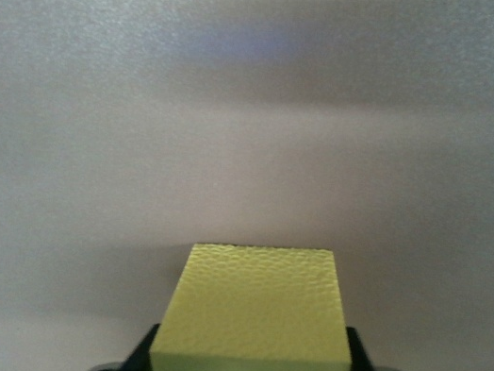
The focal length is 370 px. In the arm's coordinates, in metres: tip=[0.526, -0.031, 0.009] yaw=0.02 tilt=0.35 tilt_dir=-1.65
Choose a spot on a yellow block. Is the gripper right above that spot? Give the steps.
Yellow block: pixel (250, 298)
Where the gripper would land: (257, 325)
Gap right in the image ≈ 0.002 m
Gap up in the image ≈ 0.044 m
Image right, in the arm's axes = (cos(yaw), sin(yaw)) = (cos(0.02), sin(0.02)) = (1.000, 0.020)
Image up, in the arm's axes = (-sin(yaw), cos(yaw)) = (-0.020, 1.000)
Move = gap right × image right + gap up × image up = 0.002 × (1.000, 0.020) + 0.044 × (-0.020, 1.000) = (0.001, 0.044) m
Target = tip + move = (0.526, -0.031) + (0.001, 0.044) = (0.527, 0.013) m
Distance to move = √(0.001² + 0.044²) = 0.044 m
Lined up (within 0.02 m)? 0.044 ≥ 0.02, so no
